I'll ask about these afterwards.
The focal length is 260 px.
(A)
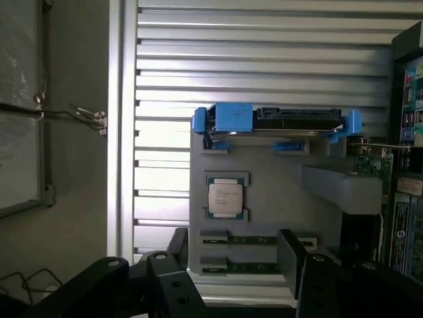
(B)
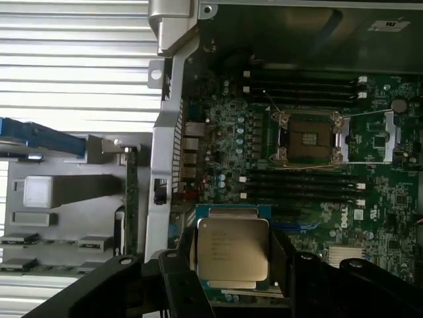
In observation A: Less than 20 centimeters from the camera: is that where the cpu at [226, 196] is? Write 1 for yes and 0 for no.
0
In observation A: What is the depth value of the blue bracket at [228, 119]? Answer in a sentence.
The distance from the camera to the blue bracket at [228, 119] is 18.2 centimeters.
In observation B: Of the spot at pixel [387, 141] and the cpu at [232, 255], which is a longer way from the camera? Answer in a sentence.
When the spot at pixel [387, 141] and the cpu at [232, 255] are compared by camera distance, the farther is the spot at pixel [387, 141].
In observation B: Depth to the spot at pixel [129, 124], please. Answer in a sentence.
From where the picture was taken, the spot at pixel [129, 124] is about 37.7 centimeters away.
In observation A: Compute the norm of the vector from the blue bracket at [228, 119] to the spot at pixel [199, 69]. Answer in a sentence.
Measured point to point, the blue bracket at [228, 119] and the spot at pixel [199, 69] are 18.6 centimeters apart.
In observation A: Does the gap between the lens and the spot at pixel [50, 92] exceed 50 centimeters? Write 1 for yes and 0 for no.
1
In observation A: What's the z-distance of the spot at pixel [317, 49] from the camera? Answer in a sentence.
The spot at pixel [317, 49] is at a depth of 33.4 centimeters.
